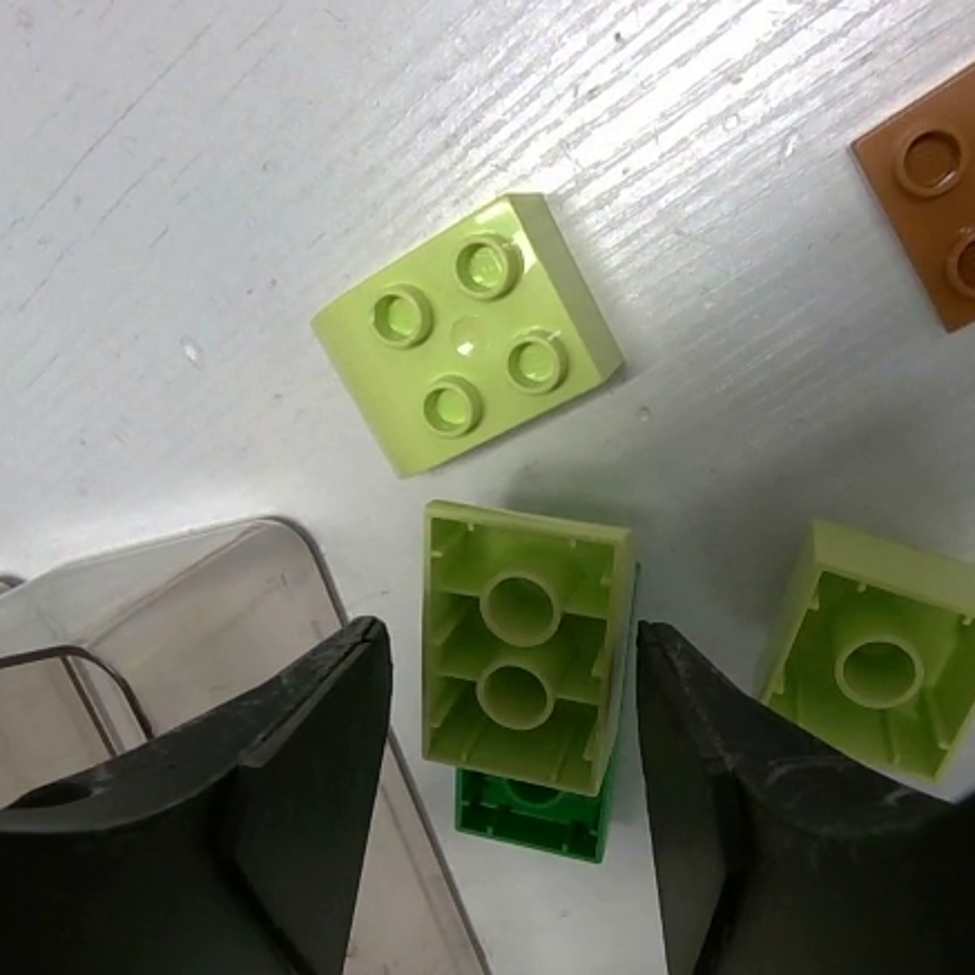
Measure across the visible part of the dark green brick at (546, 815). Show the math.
Actual span ≈ 3.2 cm
Opposite edges: (456, 815), (610, 815)
Span in pixels = 610 − 456 = 154 px
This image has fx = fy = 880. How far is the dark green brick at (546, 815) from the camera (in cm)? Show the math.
Distance = focal length × actual span ÷ span in pixels = 880 × 3.2 ÷ 154 = 18.3 cm
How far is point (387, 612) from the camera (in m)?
0.183
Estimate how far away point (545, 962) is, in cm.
20.9
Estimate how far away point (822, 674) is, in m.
0.143
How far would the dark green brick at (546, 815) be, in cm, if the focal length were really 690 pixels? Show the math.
Distance = focal length × actual span ÷ span in pixels = 690 × 3.2 ÷ 154 = 14.3 cm
